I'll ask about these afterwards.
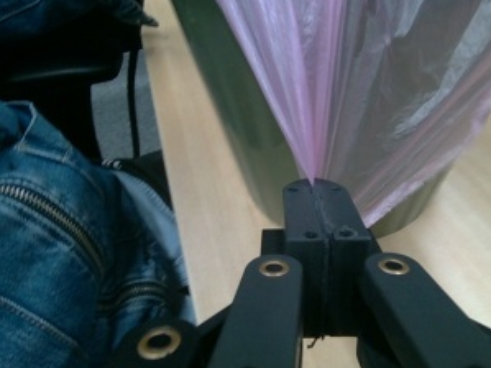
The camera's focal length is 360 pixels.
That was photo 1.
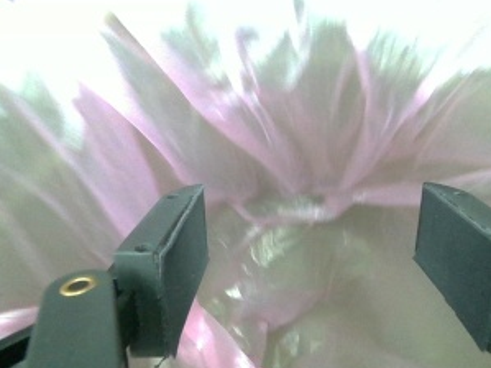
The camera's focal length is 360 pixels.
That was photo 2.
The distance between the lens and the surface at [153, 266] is 7.0 centimetres.
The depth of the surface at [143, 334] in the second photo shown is 7.3 centimetres.
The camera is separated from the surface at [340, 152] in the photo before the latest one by 12.4 centimetres.
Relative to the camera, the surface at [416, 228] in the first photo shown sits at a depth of 24.7 centimetres.
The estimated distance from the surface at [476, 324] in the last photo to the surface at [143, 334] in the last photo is 7.0 centimetres.
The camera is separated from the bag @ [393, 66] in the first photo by 12.2 centimetres.
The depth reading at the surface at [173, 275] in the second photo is 7.7 centimetres.
